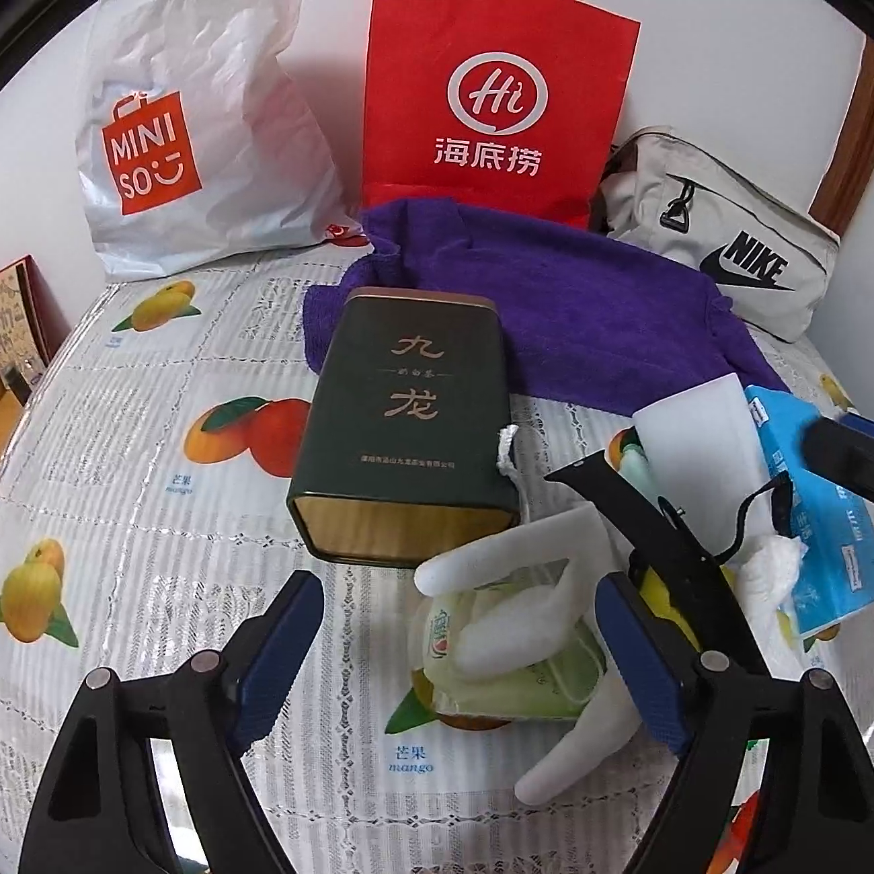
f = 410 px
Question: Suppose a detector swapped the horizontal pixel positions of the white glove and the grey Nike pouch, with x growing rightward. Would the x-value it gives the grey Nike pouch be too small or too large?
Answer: Too small

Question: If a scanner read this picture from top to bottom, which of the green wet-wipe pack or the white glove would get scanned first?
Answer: The white glove

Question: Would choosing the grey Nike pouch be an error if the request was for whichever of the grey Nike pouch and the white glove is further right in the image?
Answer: No

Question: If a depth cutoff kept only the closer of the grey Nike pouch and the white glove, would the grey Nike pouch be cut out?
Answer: Yes

